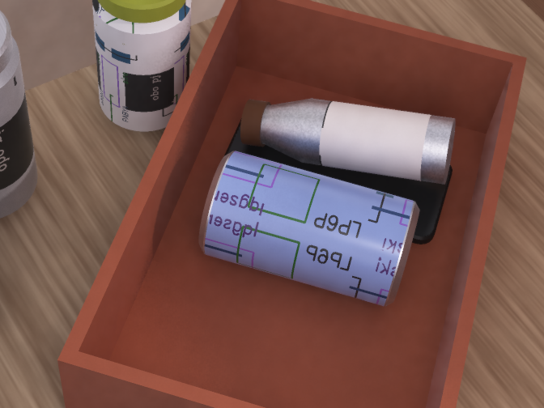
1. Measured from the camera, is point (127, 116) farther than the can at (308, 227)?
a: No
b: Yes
b
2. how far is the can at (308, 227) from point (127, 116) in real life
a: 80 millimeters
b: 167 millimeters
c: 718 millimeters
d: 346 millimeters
b
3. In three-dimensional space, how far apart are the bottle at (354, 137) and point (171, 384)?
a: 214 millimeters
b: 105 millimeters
a
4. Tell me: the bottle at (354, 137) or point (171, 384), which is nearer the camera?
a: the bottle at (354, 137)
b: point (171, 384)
b
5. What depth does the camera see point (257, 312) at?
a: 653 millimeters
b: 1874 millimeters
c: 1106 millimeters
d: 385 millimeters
a
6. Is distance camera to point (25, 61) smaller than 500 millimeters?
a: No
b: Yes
a
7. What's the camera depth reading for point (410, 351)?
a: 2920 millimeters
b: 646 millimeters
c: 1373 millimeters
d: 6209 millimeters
b
